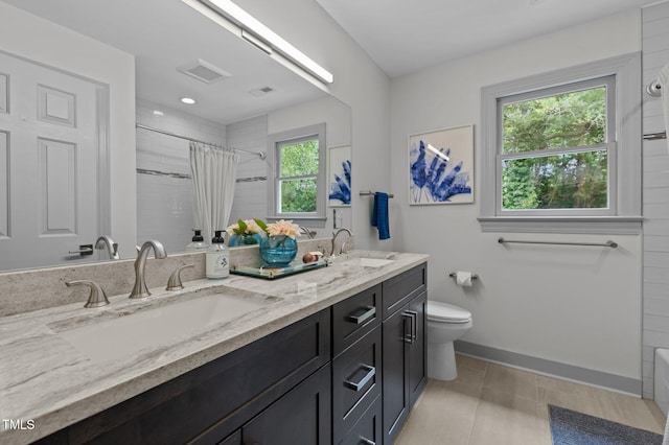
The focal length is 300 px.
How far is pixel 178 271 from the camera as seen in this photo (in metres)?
1.05

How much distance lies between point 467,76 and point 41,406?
290 centimetres

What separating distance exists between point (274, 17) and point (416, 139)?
5.12ft

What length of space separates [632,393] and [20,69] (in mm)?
3280

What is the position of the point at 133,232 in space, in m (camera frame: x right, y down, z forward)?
(-0.68, 0.03, 1.03)

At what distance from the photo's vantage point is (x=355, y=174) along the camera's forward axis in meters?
2.24

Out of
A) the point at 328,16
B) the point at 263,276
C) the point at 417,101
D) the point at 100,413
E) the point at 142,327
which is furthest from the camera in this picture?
the point at 417,101

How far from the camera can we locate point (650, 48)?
1.87 meters

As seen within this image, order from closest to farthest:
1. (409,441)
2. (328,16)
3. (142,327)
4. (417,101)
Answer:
(142,327)
(409,441)
(328,16)
(417,101)

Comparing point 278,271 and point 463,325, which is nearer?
point 278,271

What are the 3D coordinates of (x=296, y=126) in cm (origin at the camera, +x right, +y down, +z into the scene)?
(-21, -53, 168)

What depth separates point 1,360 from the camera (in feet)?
1.74

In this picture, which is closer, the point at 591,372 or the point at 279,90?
the point at 279,90

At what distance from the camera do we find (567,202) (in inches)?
86.2

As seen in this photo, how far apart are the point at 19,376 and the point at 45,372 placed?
1.2 inches

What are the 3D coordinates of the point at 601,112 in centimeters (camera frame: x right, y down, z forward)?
(184, -76, 210)

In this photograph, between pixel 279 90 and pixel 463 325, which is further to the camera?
pixel 463 325

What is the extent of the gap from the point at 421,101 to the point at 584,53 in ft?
3.66

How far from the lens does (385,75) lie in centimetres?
276

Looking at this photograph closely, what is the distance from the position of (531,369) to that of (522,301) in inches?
19.4

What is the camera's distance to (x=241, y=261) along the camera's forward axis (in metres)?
1.42

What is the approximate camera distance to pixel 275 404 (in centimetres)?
76

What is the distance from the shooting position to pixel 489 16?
2000mm
